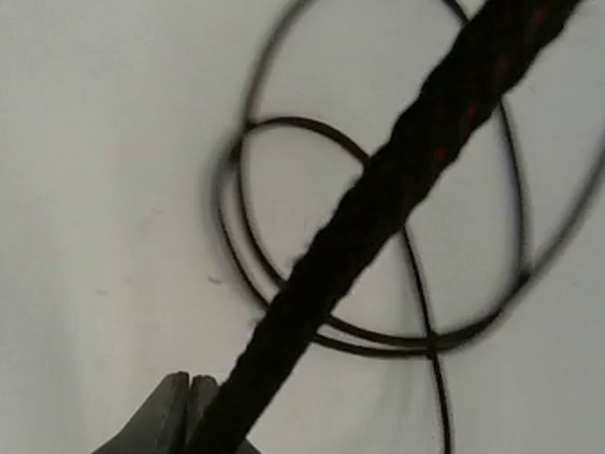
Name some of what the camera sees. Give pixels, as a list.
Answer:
- braided cable (434, 105)

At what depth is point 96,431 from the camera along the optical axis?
27.5cm

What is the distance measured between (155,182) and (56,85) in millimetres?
56

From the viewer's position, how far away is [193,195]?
298 millimetres

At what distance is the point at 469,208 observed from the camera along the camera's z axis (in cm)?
33.4

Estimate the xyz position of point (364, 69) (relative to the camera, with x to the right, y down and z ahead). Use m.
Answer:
(0.026, -0.068, 0.327)

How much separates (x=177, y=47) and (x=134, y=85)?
0.025 metres

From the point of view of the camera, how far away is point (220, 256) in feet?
0.978

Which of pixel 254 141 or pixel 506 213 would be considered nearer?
pixel 254 141

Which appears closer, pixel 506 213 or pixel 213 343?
pixel 213 343

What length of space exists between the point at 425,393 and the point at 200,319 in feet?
0.353

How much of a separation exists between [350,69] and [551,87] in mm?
99

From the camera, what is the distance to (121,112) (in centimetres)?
29.3

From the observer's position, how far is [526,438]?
331 mm

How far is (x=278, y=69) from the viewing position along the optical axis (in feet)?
1.033

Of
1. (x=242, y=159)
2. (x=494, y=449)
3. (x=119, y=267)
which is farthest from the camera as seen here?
(x=494, y=449)

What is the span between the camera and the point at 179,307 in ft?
0.953

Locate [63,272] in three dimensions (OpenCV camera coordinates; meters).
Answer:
(-0.097, 0.018, 0.278)
